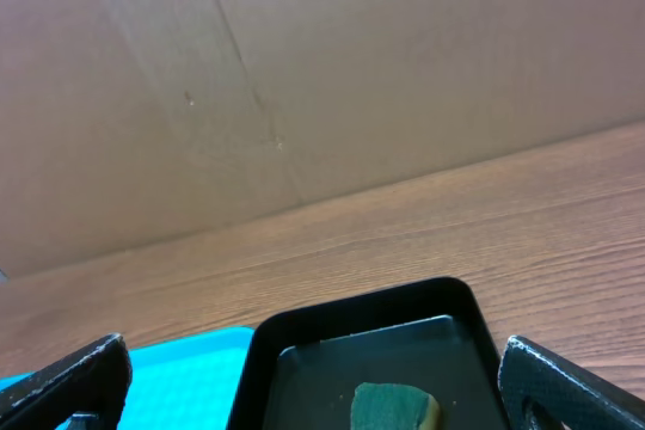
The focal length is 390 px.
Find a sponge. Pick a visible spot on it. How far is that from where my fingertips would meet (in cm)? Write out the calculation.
Where the fingertips would meet: at (312, 355), depth ≈ 9.5 cm
Sponge: at (394, 405), depth ≈ 24.4 cm
Ahead = object depth − fingertip depth = 24.4 − 9.5 = 14.9 cm
Right of the fingertips ≈ 5.2 cm
Down from the fingertips ≈ 8.7 cm
Total distance = √(ahead² + right² + down²) = √(14.9² + 5.2² + 8.7²) = 18.0 cm
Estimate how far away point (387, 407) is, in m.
0.245
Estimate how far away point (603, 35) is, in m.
0.489
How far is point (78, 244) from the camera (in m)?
0.797
